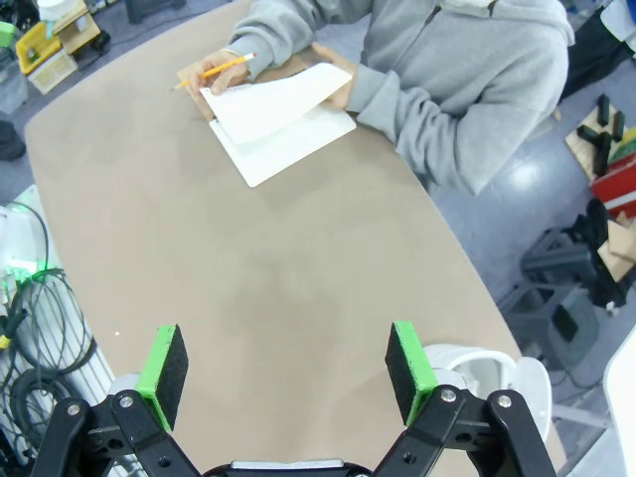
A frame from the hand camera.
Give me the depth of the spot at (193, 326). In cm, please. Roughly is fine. 51cm
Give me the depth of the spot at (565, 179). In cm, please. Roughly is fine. 167cm
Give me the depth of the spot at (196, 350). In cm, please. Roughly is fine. 51cm
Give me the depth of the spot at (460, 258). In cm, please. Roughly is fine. 57cm
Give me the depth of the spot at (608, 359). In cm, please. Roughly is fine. 152cm
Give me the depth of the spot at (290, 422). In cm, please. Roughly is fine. 50cm
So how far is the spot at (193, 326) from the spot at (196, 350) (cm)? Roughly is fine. 4cm
